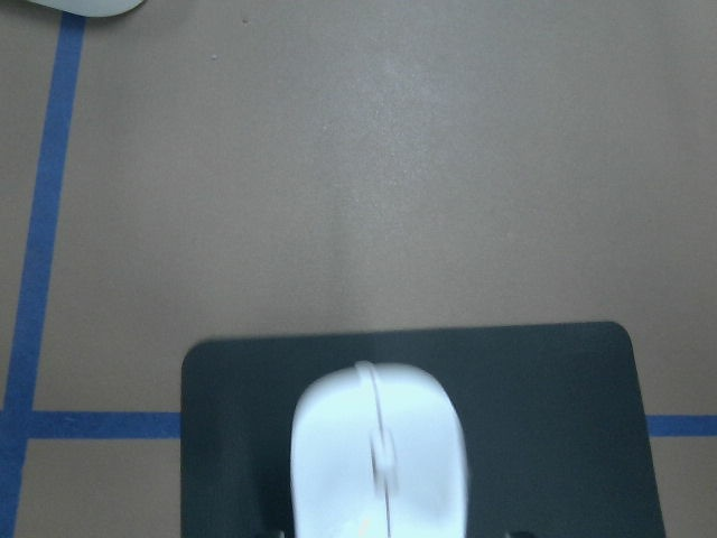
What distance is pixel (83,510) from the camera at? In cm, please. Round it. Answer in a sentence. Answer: The camera sees pixel (83,510) at a depth of 19 cm.
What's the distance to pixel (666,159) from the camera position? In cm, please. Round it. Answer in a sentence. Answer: Measured from the camera, pixel (666,159) is 29 cm away.
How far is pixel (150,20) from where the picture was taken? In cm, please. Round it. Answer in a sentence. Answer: From the lens, pixel (150,20) is about 24 cm away.
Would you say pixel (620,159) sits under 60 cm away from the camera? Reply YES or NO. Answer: YES
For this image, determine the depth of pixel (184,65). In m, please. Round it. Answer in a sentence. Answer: From where the picture was taken, pixel (184,65) is about 0.24 m away.
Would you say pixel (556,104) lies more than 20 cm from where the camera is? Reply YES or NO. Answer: YES
